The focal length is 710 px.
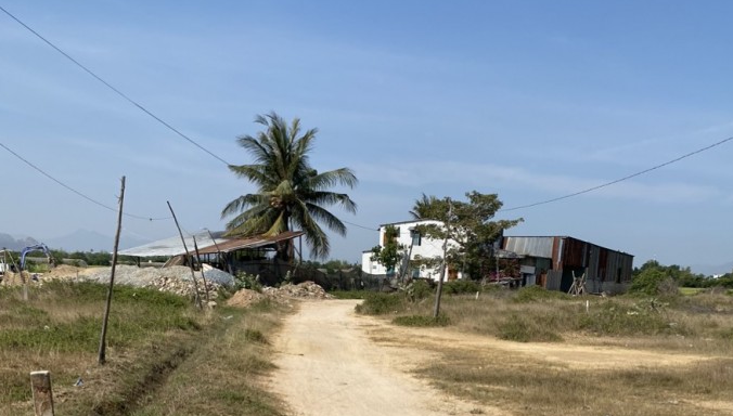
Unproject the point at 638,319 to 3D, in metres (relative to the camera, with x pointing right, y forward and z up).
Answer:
(9.24, 23.96, -3.78)

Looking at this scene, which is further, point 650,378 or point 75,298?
point 75,298

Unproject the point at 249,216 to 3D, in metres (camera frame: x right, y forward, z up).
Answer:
(-7.46, 45.50, -0.53)

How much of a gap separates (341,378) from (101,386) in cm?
486

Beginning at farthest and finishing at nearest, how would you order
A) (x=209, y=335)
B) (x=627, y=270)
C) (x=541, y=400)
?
(x=627, y=270)
(x=209, y=335)
(x=541, y=400)

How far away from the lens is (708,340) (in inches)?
827

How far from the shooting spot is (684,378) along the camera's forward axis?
1323cm

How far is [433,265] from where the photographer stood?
4848 cm

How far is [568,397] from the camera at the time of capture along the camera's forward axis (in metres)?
11.3

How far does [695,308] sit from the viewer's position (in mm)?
33735

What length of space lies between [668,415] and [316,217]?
3640cm

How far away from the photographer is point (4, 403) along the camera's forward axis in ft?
27.9

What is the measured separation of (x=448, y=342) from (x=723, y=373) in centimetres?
810

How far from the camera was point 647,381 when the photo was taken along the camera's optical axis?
13.1 m

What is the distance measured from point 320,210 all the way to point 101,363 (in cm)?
3412

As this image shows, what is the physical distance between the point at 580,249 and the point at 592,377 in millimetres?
44122

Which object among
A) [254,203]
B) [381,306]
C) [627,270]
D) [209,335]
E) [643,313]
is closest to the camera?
[209,335]

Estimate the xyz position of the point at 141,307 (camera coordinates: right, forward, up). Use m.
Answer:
(-7.36, 23.27, -3.25)

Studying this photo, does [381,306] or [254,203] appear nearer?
[381,306]

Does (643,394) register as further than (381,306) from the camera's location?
No

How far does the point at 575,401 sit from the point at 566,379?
2.02 m

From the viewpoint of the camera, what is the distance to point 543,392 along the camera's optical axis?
11656 millimetres

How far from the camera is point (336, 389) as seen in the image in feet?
40.5
